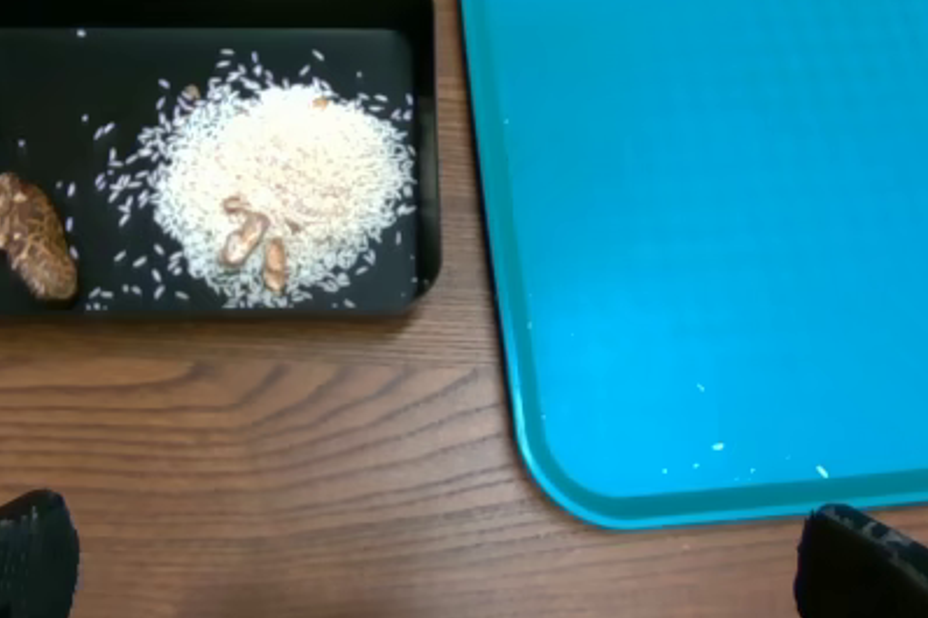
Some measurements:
do i go right to grab the black tray at x=26, y=45? Return a boolean.
Answer: false
Do you know how far the fingertips are from the teal tray at x=807, y=325 (centimetres)?
Answer: 34 centimetres
i need the depth for the black tray at x=26, y=45
Give it in centimetres.
Answer: 41 centimetres
